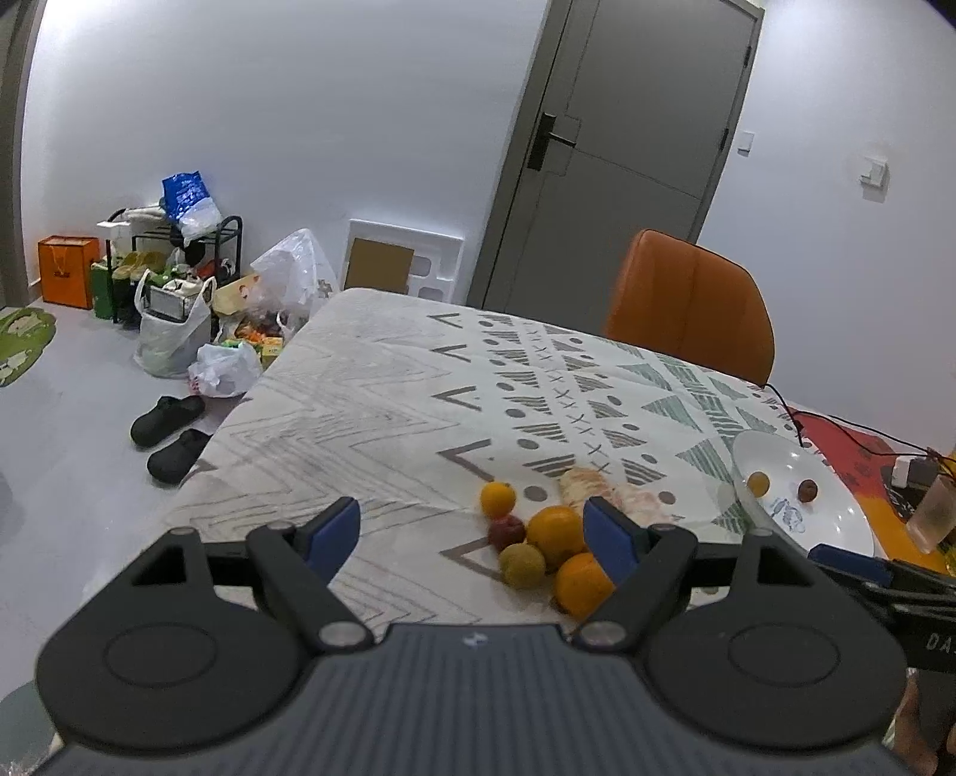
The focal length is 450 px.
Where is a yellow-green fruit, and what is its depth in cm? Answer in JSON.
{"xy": [521, 566], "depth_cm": 23.9}
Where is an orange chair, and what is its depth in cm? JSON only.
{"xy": [691, 305], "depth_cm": 87.5}
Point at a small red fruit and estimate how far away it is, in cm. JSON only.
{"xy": [506, 530], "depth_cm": 26.4}
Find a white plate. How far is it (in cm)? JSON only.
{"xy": [837, 520], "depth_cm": 35.3}
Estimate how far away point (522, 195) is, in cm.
157.7
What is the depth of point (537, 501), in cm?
31.6
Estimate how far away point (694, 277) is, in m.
0.86
